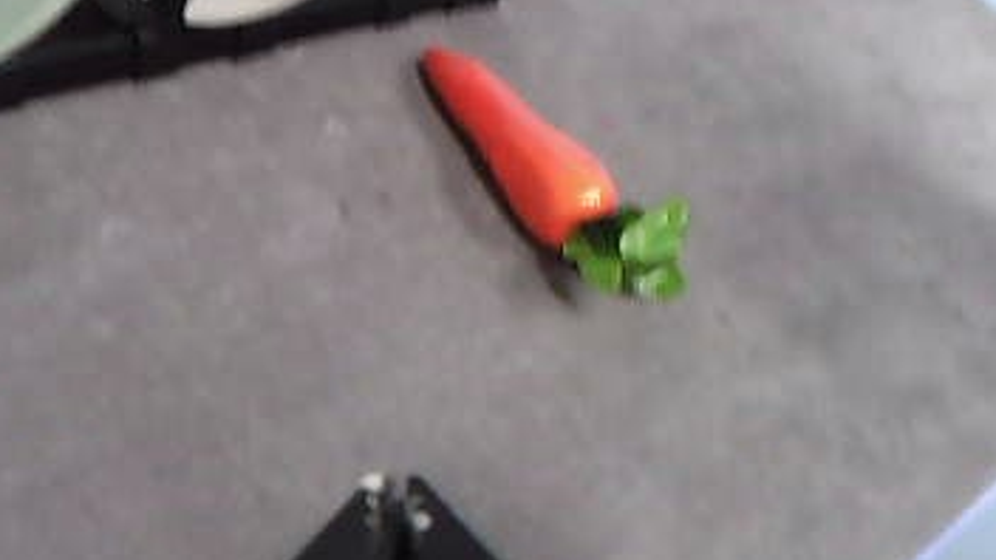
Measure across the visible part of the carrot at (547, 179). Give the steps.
True span ≈ 14.3 cm
Edge pixels: (442, 106), (681, 273)
Span in pixels = sqrt((681 - 442)^2 + (273 - 106)^2) = 292 px
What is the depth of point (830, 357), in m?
0.595
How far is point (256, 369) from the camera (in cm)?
47.1
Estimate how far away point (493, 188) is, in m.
0.596
